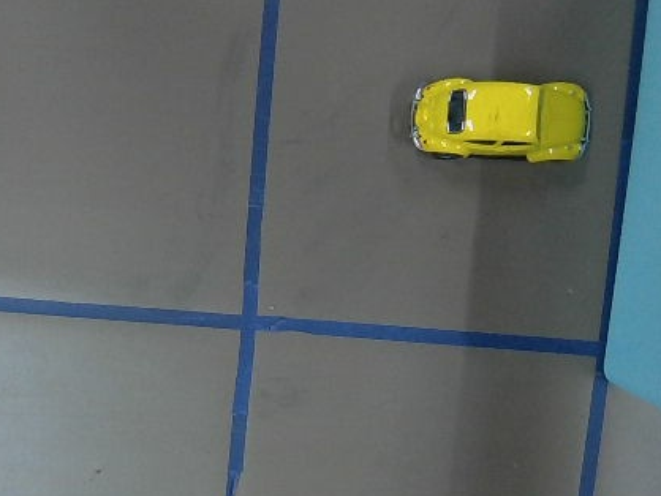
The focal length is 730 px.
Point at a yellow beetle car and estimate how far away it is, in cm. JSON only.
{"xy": [462, 117], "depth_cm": 45.3}
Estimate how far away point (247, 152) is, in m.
0.482
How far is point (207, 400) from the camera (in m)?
0.500
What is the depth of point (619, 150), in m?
0.480
